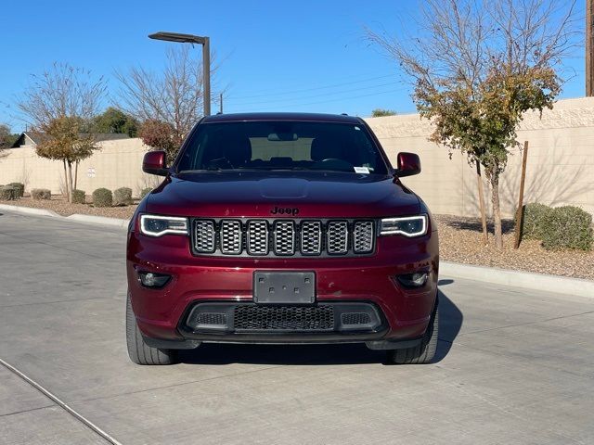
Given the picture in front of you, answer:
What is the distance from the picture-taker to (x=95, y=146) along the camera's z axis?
3141 centimetres

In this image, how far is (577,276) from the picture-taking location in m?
9.38

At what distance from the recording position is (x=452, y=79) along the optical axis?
12539 millimetres

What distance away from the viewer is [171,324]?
4520mm

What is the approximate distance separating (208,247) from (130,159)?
29320mm

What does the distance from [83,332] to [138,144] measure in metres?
26.2

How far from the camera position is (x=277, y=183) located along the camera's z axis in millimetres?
4984

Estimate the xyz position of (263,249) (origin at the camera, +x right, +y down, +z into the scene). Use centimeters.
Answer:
(-20, 16, 449)

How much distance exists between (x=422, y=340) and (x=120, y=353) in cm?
227

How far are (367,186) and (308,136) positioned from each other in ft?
3.95

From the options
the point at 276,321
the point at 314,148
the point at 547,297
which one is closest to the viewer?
the point at 276,321

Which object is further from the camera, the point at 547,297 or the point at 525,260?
the point at 525,260

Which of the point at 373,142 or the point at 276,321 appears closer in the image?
the point at 276,321

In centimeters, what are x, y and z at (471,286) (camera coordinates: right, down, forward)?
(216, 80, 930)

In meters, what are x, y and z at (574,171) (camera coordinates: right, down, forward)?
(5.93, -1.10, 16.16)

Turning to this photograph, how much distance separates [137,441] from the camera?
3.83 m

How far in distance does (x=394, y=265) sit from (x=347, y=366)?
112 cm

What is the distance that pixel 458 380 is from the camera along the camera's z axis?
16.4 ft

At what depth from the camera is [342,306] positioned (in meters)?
4.43

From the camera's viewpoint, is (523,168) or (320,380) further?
(523,168)

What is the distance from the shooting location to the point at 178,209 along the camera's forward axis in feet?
15.0

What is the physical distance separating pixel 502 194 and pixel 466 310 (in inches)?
430

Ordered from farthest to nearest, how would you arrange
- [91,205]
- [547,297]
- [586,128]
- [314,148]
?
[91,205], [586,128], [547,297], [314,148]
